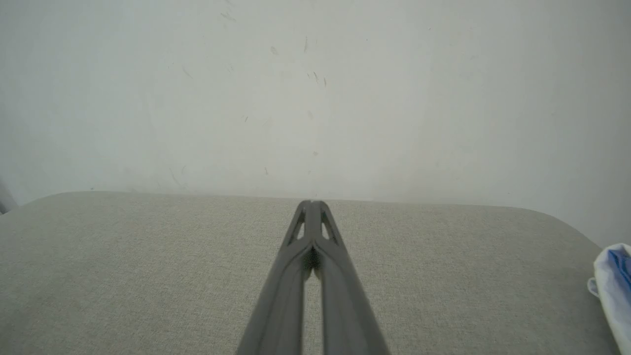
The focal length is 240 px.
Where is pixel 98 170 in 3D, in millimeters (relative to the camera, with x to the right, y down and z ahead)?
(-618, -18, 691)

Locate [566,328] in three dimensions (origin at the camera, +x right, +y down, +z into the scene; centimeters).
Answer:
(23.4, 13.9, 20.8)

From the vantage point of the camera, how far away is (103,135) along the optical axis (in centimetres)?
62.5

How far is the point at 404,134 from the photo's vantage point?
50.1 centimetres

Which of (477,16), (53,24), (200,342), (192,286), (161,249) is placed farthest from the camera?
(53,24)

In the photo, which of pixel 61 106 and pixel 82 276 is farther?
pixel 61 106

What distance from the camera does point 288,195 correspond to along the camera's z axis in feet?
2.010

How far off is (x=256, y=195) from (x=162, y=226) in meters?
0.273

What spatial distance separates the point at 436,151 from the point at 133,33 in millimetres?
670

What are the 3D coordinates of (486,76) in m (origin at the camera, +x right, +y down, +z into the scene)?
(0.313, -0.180, 0.430)

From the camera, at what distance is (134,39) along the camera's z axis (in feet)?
1.618

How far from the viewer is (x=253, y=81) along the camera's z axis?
19.55 inches

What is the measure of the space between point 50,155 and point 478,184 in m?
1.164

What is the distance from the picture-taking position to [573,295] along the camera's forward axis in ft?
0.789

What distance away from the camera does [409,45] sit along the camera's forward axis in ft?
1.400

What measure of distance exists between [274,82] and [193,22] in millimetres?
186

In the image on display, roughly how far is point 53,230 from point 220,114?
35.0 centimetres

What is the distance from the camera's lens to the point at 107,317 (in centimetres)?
22.8

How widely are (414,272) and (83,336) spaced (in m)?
0.332

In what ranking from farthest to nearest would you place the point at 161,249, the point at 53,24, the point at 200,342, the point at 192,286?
the point at 53,24 > the point at 161,249 > the point at 192,286 > the point at 200,342

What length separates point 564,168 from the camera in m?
0.480

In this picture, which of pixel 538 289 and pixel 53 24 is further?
pixel 53 24

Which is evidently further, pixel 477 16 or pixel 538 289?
pixel 477 16
